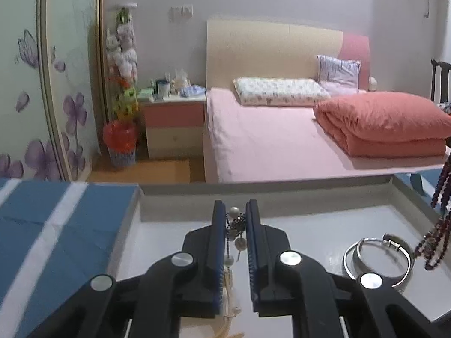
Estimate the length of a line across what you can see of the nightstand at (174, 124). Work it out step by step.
Actual span ≈ 44.6 cm
Edge pixels: (172, 97), (177, 157)
Apparent span = √((177 - 172)² + (157 - 97)²) = 60 px
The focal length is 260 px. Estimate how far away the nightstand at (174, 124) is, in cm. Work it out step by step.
Distance from the camera = focal length × actual span / apparent span = 260 × 44.6 / 60 = 193.3 cm
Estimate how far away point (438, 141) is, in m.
1.09
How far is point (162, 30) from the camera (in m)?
1.89
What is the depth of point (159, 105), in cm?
177.5
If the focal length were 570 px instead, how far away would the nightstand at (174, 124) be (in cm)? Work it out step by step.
Distance from the camera = focal length × actual span / apparent span = 570 × 44.6 / 60 = 423.7 cm
